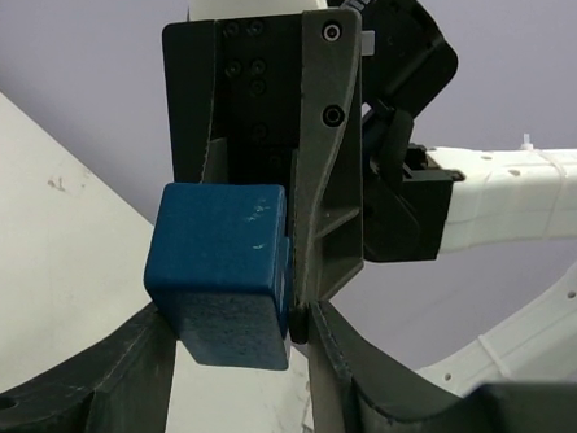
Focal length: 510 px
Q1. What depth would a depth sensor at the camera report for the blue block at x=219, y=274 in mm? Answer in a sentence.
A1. The blue block at x=219, y=274 sits about 112mm away.

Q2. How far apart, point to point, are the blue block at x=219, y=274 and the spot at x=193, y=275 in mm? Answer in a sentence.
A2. I'd say 6mm.

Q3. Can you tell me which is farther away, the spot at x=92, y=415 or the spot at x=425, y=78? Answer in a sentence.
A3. The spot at x=425, y=78, it's more distant.

